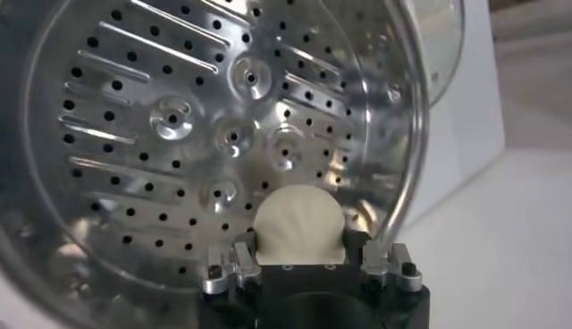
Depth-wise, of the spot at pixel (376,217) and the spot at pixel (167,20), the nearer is the spot at pixel (167,20).
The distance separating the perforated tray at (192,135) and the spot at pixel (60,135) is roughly 0.088 m.
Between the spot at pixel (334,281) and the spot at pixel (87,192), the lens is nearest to the spot at pixel (334,281).
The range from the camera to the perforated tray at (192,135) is 0.238 m.
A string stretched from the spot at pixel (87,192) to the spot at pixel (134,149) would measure 0.045 m.
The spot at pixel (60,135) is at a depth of 0.200 m.
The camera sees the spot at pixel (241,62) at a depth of 0.244 m.
